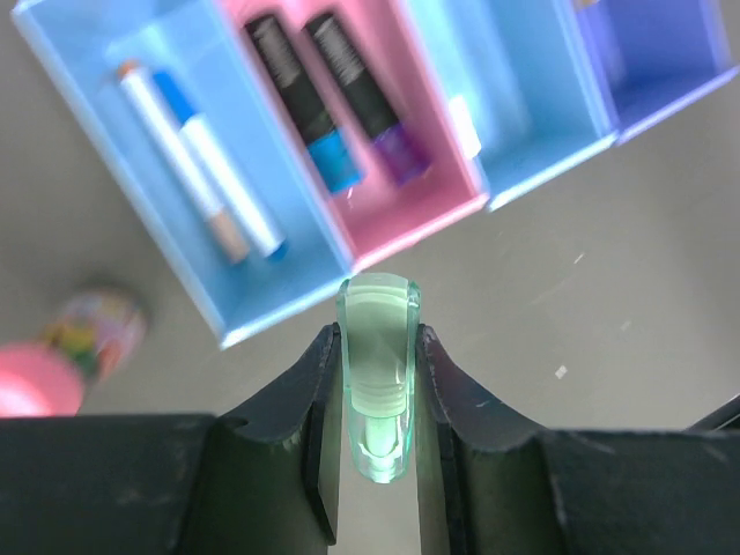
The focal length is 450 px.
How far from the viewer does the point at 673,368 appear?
37.0cm

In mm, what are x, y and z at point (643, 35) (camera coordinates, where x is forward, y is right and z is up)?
(269, 161, 146)

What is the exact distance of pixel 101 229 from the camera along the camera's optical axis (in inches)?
10.62

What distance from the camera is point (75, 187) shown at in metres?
0.262

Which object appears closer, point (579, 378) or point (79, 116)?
point (79, 116)

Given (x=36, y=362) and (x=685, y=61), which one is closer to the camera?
(x=36, y=362)

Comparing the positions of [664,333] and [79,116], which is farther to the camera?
[664,333]

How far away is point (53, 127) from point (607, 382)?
0.420 m

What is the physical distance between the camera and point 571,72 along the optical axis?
0.232 metres

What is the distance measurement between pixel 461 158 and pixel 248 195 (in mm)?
126

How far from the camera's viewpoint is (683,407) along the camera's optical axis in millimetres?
382

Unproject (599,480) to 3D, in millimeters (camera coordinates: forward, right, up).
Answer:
(31, 15, -14)

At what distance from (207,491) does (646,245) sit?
372 millimetres

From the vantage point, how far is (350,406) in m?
0.147

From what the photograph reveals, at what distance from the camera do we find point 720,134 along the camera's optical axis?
0.326m

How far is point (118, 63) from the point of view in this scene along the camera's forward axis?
0.247 metres

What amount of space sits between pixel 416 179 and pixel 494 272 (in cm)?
9.1
